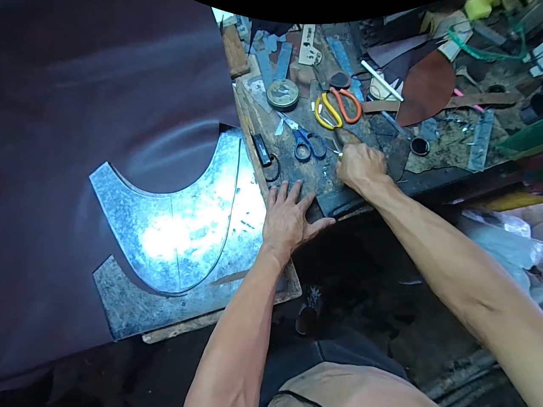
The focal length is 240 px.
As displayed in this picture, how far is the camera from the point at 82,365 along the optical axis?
1.311 m

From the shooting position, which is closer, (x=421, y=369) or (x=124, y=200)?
(x=124, y=200)

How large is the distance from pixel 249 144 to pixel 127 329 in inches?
17.46

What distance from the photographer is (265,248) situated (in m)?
0.419

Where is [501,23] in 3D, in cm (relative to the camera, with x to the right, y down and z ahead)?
(57.2, -44.8, 60.0)

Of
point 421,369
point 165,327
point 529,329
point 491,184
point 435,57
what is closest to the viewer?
point 529,329

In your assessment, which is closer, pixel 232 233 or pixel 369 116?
pixel 232 233

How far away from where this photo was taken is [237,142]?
54.2 cm

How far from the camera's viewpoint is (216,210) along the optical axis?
0.506 m

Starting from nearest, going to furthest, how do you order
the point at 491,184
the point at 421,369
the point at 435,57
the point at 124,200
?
1. the point at 124,200
2. the point at 435,57
3. the point at 491,184
4. the point at 421,369

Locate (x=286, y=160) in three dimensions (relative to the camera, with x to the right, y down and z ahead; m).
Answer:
(0.034, -0.098, 0.554)

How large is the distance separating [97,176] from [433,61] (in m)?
0.843

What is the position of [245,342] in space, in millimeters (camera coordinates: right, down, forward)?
(-30, 157, 272)

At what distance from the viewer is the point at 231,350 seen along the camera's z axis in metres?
0.263

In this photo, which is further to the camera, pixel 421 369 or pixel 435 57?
pixel 421 369

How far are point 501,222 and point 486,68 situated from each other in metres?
0.500

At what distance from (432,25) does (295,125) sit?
0.448 m

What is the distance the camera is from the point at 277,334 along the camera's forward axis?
118.9 centimetres

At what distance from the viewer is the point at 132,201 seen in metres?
0.525

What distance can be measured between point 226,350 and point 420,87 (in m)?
0.687

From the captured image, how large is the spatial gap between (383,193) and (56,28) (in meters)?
0.864

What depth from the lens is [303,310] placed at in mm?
1222

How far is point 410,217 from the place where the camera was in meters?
0.361
